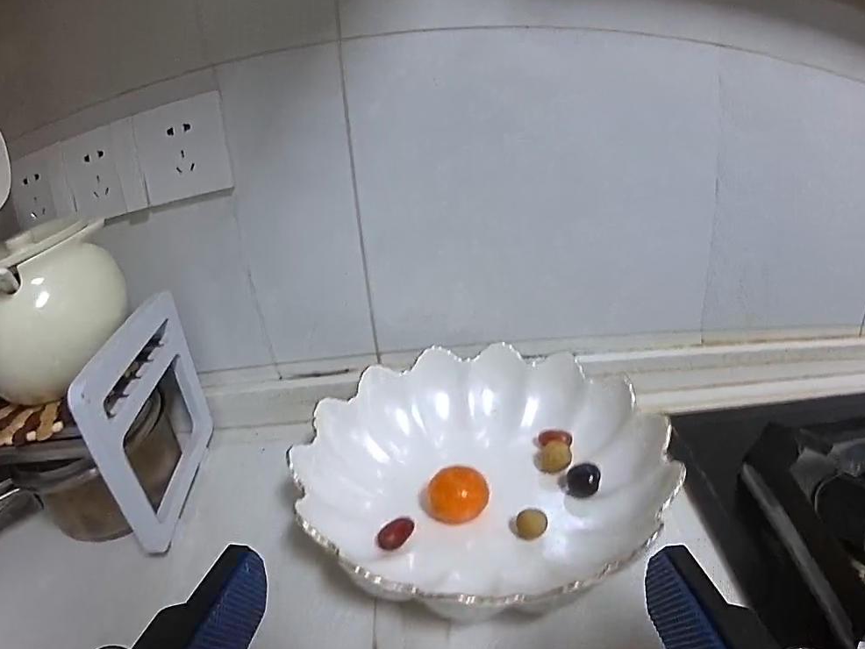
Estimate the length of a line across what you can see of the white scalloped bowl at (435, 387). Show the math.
True size ≈ 27.0 cm
Edges: (298, 492), (681, 467)
Size in the image = √((681 − 298)² + (492 − 467)²) = 384 px
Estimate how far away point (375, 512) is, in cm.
40.7
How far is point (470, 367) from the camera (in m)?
0.502
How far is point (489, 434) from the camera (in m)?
0.487
